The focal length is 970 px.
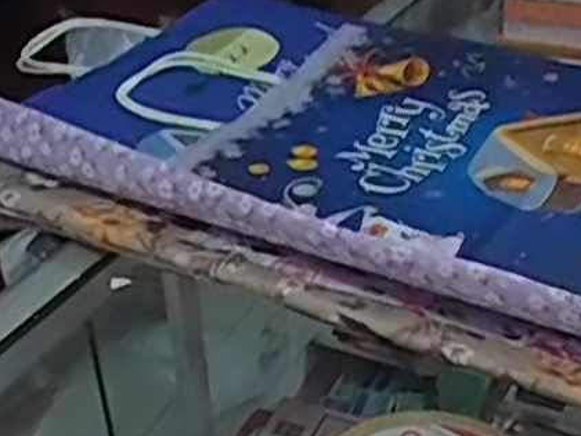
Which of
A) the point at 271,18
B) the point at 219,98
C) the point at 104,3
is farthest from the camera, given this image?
the point at 104,3

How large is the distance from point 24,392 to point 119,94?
1223 mm

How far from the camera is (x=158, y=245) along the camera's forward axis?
19.50 inches

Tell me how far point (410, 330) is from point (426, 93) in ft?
0.79

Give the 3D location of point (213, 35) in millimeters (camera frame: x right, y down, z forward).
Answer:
(-55, -133, 722)

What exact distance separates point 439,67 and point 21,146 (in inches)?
10.79

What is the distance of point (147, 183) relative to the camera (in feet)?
1.68

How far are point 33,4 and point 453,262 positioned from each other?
4.008 ft

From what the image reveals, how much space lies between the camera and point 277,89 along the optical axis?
2.147ft

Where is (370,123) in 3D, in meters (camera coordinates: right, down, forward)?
(0.050, -0.058, 0.602)

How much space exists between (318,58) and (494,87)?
0.421ft

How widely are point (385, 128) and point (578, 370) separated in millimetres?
236

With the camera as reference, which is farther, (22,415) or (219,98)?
(22,415)

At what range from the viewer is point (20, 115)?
573 millimetres

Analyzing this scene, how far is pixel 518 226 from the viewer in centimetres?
49.5

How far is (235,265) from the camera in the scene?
18.69 inches

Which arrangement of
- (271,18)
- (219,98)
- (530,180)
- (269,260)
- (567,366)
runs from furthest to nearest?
1. (271,18)
2. (219,98)
3. (530,180)
4. (269,260)
5. (567,366)

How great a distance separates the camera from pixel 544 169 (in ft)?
1.81

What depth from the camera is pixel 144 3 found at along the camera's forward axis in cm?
171.6

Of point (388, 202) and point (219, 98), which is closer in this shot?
point (388, 202)

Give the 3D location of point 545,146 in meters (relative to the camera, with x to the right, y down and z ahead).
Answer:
(0.153, -0.043, 0.570)

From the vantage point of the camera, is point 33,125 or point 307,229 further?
point 33,125

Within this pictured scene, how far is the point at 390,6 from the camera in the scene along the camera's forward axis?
86.9 centimetres
